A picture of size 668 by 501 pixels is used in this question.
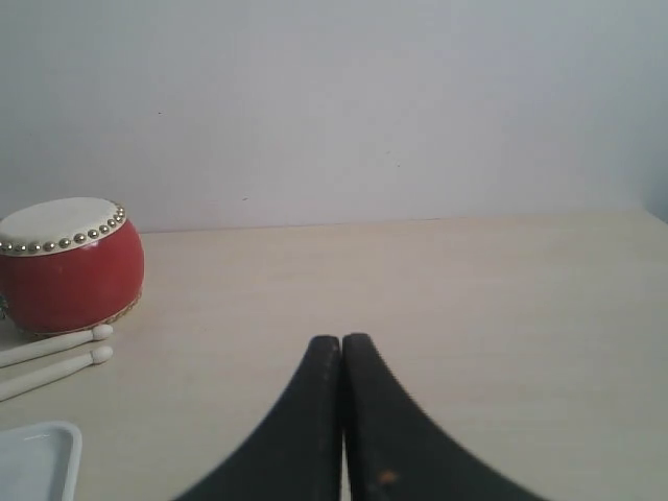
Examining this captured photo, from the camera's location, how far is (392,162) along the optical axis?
26.23 inches

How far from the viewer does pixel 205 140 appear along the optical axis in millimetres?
645

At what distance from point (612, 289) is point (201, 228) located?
50.3 cm

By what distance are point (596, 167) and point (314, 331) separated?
0.45 meters

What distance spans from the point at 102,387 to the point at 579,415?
0.38 metres

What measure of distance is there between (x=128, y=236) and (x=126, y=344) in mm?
110

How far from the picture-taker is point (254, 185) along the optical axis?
26.67 inches

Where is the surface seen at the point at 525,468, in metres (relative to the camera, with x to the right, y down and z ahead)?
(0.129, 0.159, 0.348)

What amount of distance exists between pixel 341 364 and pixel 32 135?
0.67 metres

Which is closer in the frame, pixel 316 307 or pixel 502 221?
pixel 316 307

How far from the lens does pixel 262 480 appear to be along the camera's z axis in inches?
2.55

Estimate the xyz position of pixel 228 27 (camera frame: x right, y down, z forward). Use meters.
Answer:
(-0.117, -0.229, 0.581)

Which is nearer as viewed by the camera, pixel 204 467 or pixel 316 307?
pixel 204 467

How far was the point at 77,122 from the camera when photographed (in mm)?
630

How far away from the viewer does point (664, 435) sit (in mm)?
368

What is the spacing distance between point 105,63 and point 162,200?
7.09 inches

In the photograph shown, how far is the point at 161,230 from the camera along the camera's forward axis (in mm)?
708

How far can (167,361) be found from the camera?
1.524 feet

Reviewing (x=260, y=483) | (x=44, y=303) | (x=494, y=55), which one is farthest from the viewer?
(x=494, y=55)

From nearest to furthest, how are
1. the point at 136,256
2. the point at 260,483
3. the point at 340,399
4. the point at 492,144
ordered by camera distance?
the point at 260,483 → the point at 340,399 → the point at 136,256 → the point at 492,144

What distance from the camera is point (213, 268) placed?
24.23 inches

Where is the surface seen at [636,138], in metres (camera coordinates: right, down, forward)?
(0.386, -0.118, 0.661)

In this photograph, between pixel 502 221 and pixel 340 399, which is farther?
pixel 502 221
